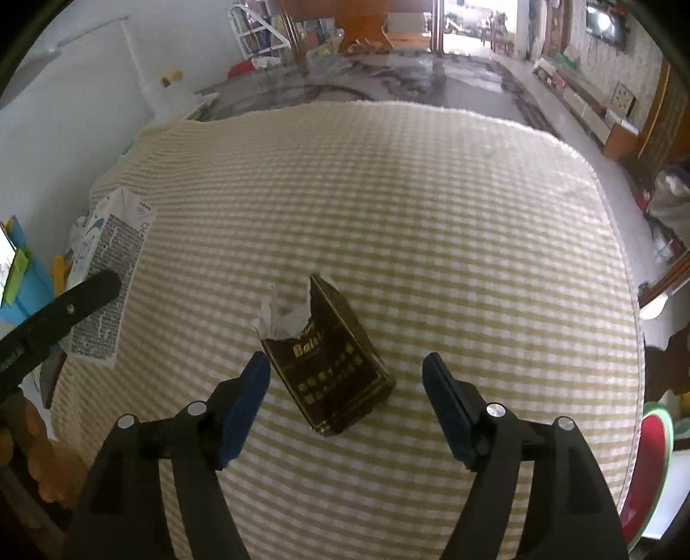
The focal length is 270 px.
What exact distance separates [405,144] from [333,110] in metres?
0.127

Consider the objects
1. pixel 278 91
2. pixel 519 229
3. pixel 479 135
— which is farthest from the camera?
pixel 278 91

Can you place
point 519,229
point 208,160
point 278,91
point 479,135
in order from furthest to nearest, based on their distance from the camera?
point 278,91 → point 208,160 → point 479,135 → point 519,229

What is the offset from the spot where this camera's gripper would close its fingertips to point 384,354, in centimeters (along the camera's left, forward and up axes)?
(-2.1, 1.9, 0.0)

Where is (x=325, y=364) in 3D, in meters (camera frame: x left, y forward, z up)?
(0.010, 0.128, -0.037)

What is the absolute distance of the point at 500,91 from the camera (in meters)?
0.280

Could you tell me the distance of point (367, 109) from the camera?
0.270 metres

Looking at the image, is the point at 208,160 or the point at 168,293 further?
the point at 208,160

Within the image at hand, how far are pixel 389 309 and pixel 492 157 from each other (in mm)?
188

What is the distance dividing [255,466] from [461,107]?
0.418m

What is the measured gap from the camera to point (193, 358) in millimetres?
167

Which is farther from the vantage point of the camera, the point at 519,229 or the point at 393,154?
the point at 393,154

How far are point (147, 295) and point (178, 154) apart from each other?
256mm

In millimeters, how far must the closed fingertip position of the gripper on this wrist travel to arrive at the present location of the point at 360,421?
37

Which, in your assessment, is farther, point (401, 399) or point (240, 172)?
point (240, 172)

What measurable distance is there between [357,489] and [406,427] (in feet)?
0.149

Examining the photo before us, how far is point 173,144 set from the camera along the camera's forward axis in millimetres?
327

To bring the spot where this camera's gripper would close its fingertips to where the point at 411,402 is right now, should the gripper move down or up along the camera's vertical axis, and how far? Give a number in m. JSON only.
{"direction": "down", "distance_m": 0.025}

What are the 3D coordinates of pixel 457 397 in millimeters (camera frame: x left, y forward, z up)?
(-37, 77, -35)

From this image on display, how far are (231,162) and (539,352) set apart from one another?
0.345 m

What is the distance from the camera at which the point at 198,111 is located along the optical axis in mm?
379

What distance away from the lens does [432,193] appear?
193 millimetres

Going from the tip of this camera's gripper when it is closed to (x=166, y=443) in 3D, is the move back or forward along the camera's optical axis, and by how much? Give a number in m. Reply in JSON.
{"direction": "back", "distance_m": 0.074}

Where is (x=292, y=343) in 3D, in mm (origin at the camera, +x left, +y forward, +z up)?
(27, 133, -27)

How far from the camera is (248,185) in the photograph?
0.238 metres

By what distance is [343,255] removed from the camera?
18.1cm

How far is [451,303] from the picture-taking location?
15.4cm
